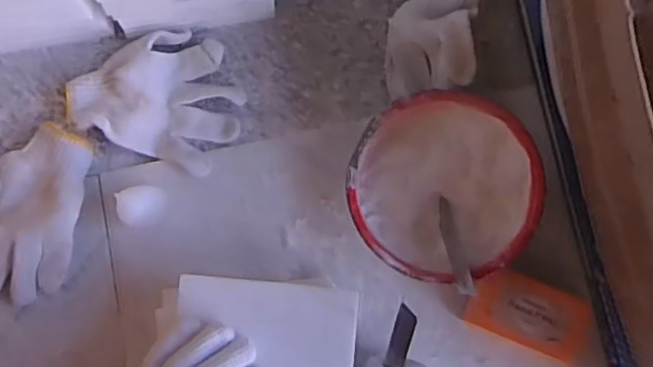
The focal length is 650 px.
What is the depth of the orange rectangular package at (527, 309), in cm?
57.8
